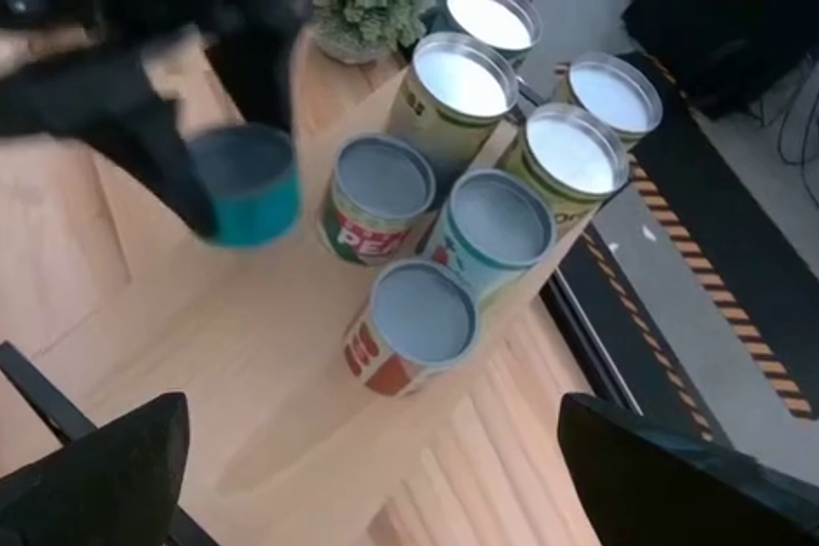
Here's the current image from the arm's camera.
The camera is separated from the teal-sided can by 26.6cm.
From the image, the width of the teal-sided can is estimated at 4.4cm.
